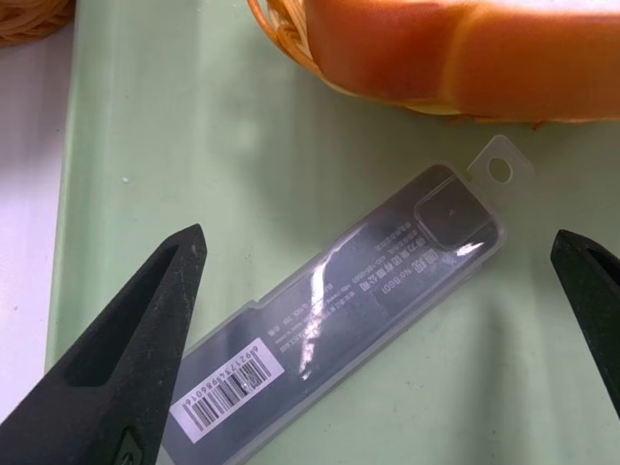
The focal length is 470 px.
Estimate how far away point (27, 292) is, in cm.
16.4
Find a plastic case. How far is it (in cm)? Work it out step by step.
Position in the image: (285, 348)
Opposite edges: (286, 280), (357, 366)
Apparent span = √((357 − 286)² + (366 − 280)²) = 112 px
True span ≈ 3.4 cm
Depth = focal length × true span / apparent span = 470 × 3.4 / 112 = 14.3 cm
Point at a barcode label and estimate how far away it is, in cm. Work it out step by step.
Position in the image: (253, 369)
Opposite edges: (181, 426), (271, 354)
Apparent span = √((271 − 181)² + (426 − 354)²) = 115 px
True span ≈ 3.4 cm
Depth = focal length × true span / apparent span = 470 × 3.4 / 115 = 13.9 cm
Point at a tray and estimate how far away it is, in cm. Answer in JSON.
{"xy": [218, 142], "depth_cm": 17.2}
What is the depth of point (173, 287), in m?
0.098
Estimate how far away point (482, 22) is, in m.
0.089
